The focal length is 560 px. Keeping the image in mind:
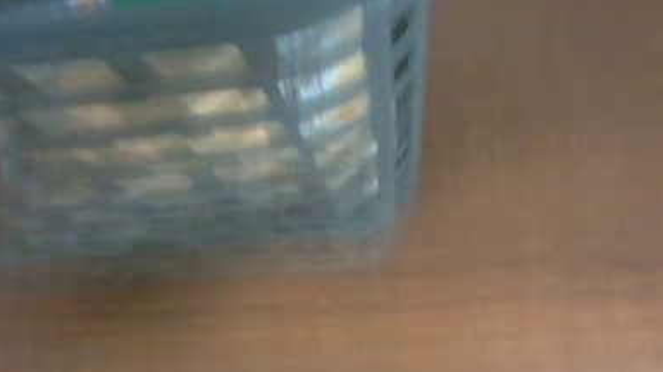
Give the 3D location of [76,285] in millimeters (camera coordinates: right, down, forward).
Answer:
(-177, 71, 415)

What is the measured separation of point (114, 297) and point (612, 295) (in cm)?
33.5

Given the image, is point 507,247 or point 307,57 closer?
point 307,57

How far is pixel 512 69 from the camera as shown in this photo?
415 millimetres

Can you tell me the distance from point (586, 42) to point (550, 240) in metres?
0.164

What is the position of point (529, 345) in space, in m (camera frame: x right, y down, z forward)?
(0.124, 0.099, 0.331)

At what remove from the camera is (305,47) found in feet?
0.578

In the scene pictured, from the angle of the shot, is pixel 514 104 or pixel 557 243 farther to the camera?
pixel 514 104

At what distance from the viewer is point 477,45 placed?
16.90 inches

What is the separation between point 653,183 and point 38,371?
0.435m

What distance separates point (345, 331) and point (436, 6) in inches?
10.57

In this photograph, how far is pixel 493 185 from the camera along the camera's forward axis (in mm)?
380

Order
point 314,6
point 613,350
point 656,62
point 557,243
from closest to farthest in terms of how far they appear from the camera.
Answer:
point 314,6, point 613,350, point 557,243, point 656,62

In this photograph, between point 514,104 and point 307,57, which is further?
point 514,104

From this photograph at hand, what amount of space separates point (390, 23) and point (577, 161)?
9.32 inches

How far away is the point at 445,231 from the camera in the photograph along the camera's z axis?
0.374 m

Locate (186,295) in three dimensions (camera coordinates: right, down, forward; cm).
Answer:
(-9.7, 7.5, 39.4)

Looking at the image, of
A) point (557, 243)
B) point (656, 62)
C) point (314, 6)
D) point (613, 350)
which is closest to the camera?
point (314, 6)

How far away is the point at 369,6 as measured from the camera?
181 mm

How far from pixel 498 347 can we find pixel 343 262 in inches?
4.56

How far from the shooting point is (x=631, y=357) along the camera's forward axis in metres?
0.315

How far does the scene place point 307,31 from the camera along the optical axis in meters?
0.170

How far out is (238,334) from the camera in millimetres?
375
